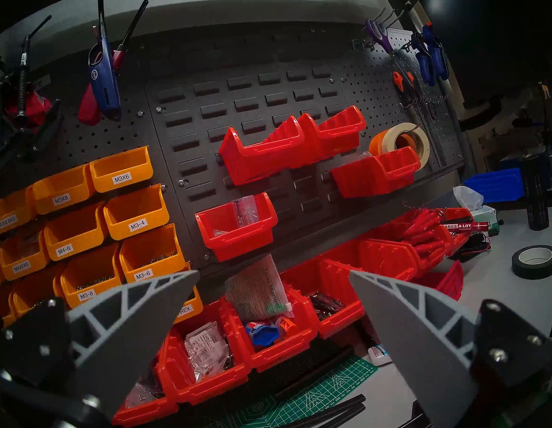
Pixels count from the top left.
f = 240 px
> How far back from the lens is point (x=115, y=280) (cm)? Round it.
Close to 32cm.
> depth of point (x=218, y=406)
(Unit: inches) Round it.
It's roughly 14in from the lens.
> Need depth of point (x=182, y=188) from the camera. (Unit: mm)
Somewhere near 436mm.
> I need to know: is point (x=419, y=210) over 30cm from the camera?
Yes
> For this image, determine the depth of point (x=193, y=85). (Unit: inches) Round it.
18in.
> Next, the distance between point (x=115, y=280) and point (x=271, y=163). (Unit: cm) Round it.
About 29cm, straight-line.
